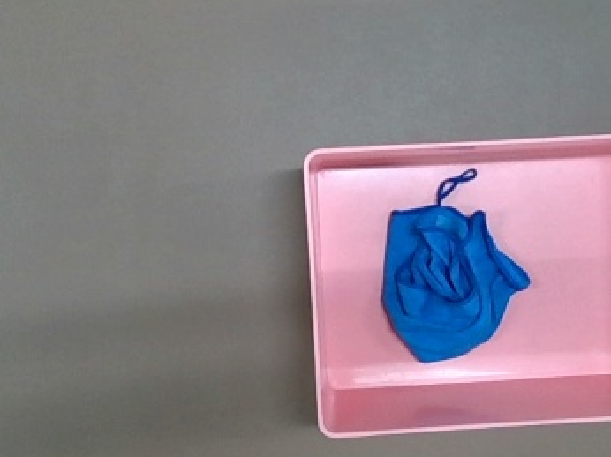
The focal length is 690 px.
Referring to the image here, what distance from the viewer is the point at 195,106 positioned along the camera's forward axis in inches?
25.65

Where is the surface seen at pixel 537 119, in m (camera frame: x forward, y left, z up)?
(0.649, -0.221, 0.104)

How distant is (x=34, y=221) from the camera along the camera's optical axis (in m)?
0.660

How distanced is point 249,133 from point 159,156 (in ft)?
0.291

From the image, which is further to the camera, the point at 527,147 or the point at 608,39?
the point at 608,39

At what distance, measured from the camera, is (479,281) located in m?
0.625

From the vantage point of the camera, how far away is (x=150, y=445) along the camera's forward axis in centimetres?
67.3

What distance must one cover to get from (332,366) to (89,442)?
9.96 inches

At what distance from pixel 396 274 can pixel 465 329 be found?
0.265 ft

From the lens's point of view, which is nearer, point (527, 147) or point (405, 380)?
point (527, 147)

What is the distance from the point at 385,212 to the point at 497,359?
18.1cm

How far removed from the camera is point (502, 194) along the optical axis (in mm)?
653

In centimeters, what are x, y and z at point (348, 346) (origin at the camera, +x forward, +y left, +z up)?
(66.4, -4.2, -11.5)

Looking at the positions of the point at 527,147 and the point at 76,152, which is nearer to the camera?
the point at 527,147

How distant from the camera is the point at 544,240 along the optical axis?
65.5 centimetres

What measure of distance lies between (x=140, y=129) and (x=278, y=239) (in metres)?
0.167

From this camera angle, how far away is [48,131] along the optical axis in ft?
2.148

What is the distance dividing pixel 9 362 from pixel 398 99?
0.456 m

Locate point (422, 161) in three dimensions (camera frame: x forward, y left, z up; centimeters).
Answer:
(64.4, -11.1, 6.3)

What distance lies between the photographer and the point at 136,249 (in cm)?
66.1

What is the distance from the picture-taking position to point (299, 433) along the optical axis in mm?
671
